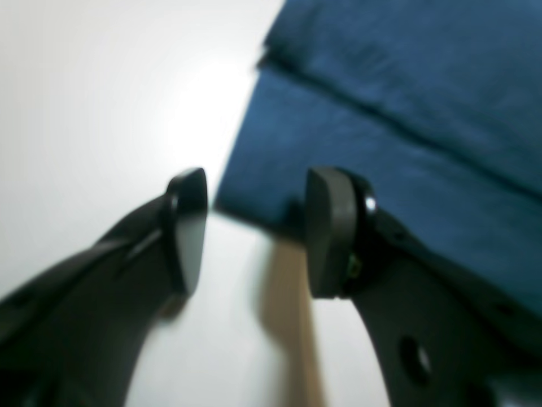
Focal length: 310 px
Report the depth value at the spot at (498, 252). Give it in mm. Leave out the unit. 167
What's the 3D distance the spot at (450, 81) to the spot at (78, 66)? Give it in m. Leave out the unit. 0.205
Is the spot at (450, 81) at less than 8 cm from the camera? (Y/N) N
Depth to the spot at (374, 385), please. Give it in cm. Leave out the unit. 13.4
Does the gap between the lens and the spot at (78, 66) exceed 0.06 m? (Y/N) Y
